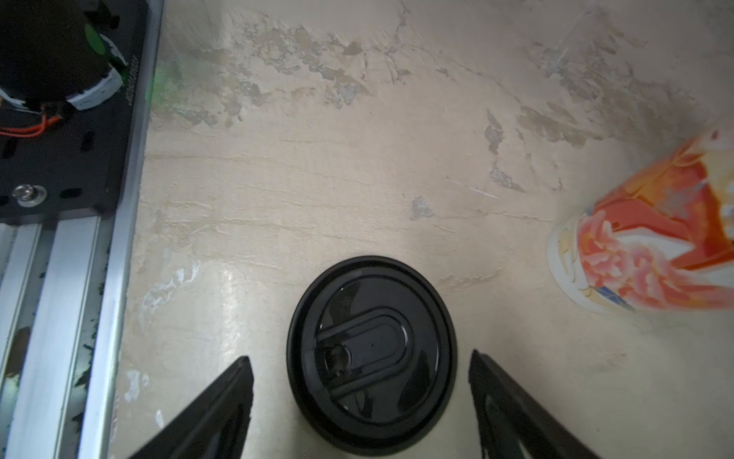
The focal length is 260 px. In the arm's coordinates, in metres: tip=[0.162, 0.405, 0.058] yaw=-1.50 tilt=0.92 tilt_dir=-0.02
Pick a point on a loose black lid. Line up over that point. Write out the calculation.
Loose black lid: pixel (373, 396)
Where the gripper would land: (357, 371)
Gap right in the image ≈ 0.007 m
Gap up in the image ≈ -0.010 m
Image right, in the arm's axes = (cos(yaw), sin(yaw)) = (cos(-1.50), sin(-1.50)) = (0.071, -0.997)
Image up, in the arm's axes = (-sin(yaw), cos(yaw)) = (0.997, 0.071)
Move = gap right · image right + gap up · image up = 0.007 · (0.071, -0.997) + (-0.010) · (0.997, 0.071) = (-0.009, -0.008) m
Goal = tip + move = (0.162, 0.405) + (-0.009, -0.008) = (0.153, 0.397) m
Distance to move = √((-0.009)² + (-0.008)²) = 0.012 m
Lined up already (within 0.02 m)? 0.012 < 0.02, so yes
